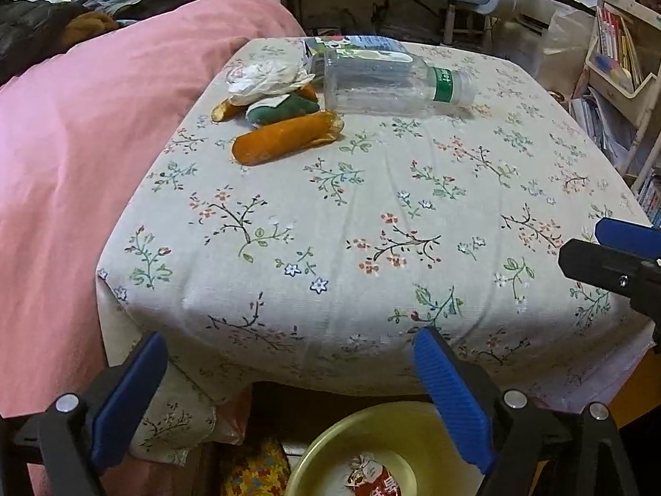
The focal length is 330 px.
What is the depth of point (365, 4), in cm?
135.5
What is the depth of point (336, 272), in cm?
18.3
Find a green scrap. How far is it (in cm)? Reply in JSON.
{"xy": [284, 108], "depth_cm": 27.0}
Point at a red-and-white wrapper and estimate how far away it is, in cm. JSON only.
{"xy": [374, 490], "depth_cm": 38.9}
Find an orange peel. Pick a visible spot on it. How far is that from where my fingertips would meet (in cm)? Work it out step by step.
Where the fingertips would meet: pixel (290, 330), depth: about 13.1 cm
Orange peel: pixel (284, 137), depth: about 25.3 cm
Ahead = object depth - fingertip depth = 25.3 - 13.1 = 12.2 cm
Right of the fingertips: about -0.4 cm
Down from the fingertips: about -11.9 cm
Total distance = sqrt(ahead^2 + right^2 + down^2) = sqrt(12.2^2 + (-0.4)^2 + (-11.9)^2) = 17.0 cm
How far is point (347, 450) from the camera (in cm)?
41.8
